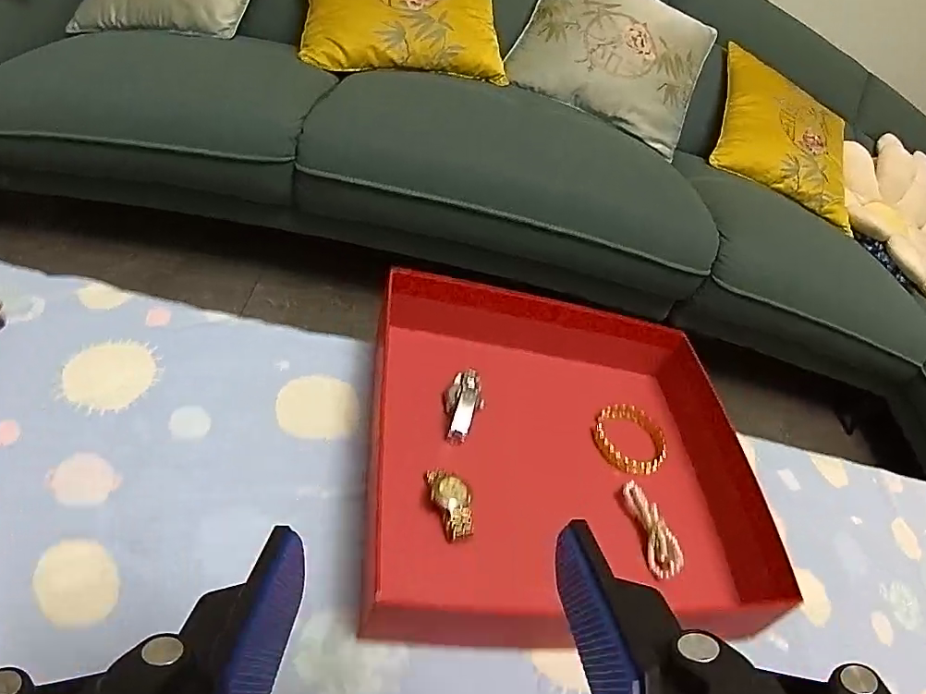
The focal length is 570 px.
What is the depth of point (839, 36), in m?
1.139
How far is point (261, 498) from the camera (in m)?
0.288
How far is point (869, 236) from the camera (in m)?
1.080
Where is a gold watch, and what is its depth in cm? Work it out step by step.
Pixel: (447, 491)
Opposite edges: (440, 471), (468, 537)
Apparent span = √((468 - 440)² + (537 - 471)²) = 72 px
Actual span ≈ 3.9 cm
Distance from the camera = focal length · actual span / apparent span = 570 · 3.9 / 72 = 30.9 cm
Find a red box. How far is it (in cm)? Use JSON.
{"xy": [550, 361], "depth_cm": 43.0}
